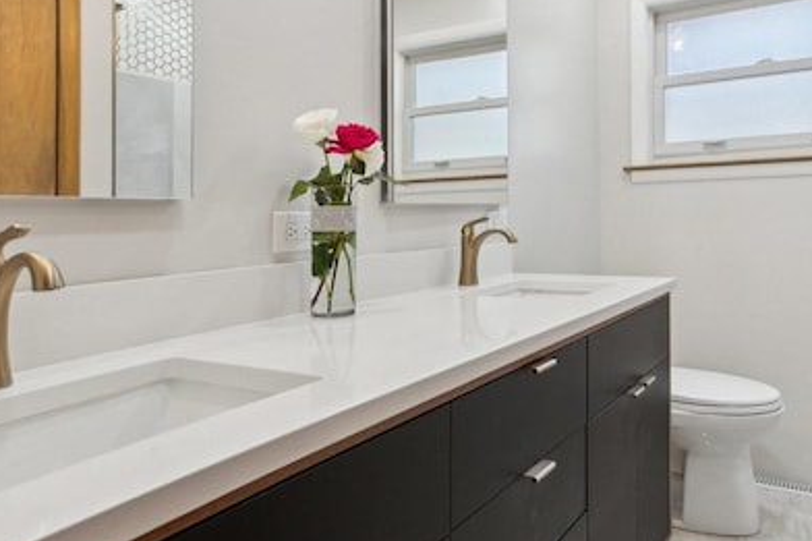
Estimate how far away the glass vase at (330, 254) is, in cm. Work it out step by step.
Opposite edges: (333, 205), (332, 317)
True size: about 22.5 cm
Size in pixels = sqrt((333 - 332)^2 + (317 - 205)^2) = 112 px
Focal length: about 640 px
Depth = focal length * true size / size in pixels = 640 * 22.5 / 112 = 128.6 cm
